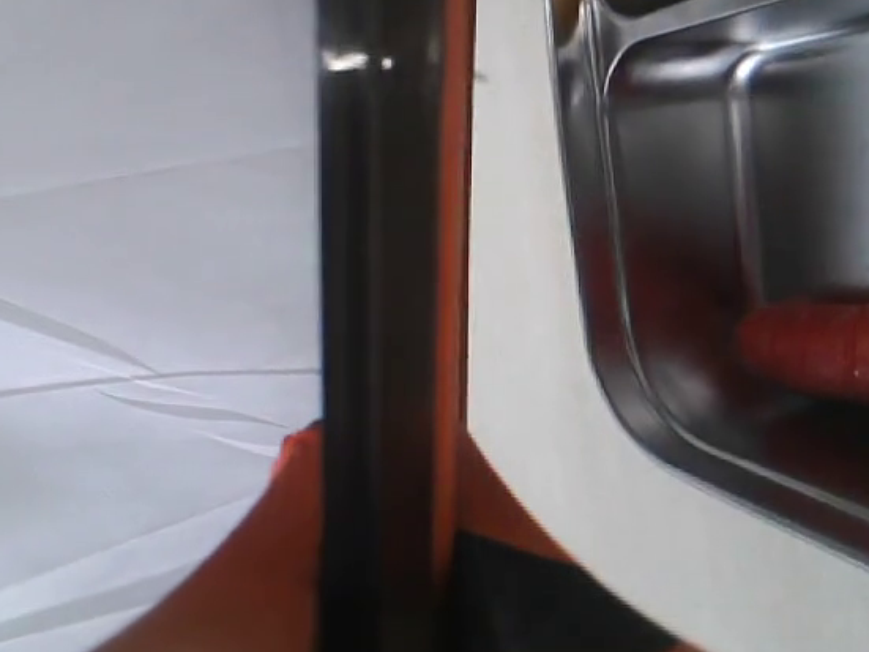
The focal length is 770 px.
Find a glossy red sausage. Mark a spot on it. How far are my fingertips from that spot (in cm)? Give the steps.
Where the fingertips would meet: at (387, 479), depth ≈ 12.0 cm
Glossy red sausage: at (817, 348), depth ≈ 21.5 cm
Ahead = object depth − fingertip depth = 21.5 − 12.0 = 9.5 cm
Right of the fingertips ≈ 11.9 cm
Down from the fingertips ≈ -1.1 cm
Straight-line distance = √(ahead² + right² + down²) = √(9.5² + 11.9² + (-1.1)²) = 15.3 cm
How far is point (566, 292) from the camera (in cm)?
37.6
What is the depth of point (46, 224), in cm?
51.6
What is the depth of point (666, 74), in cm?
24.3
